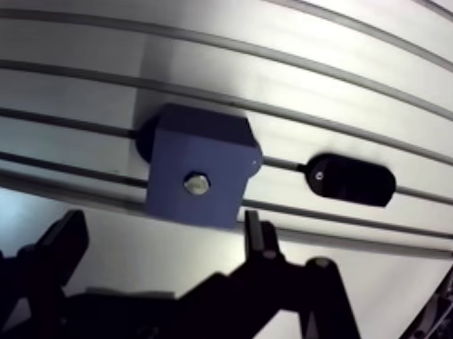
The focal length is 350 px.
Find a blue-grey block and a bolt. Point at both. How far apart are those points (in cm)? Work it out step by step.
Blue-grey block: pixel (205, 144), depth ≈ 25.0 cm
Bolt: pixel (196, 184), depth ≈ 26.2 cm
Offset in the image plane ≈ 3.0 cm
Depth offset = 26.2 − 25.0 = 1.2 cm
Straight-line distance = √(offset in the image plane² + depth offset²) = √(3.0² + 1.2²) = 3.2 cm
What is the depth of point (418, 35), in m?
0.276
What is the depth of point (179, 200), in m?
0.270
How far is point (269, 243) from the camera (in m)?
0.140
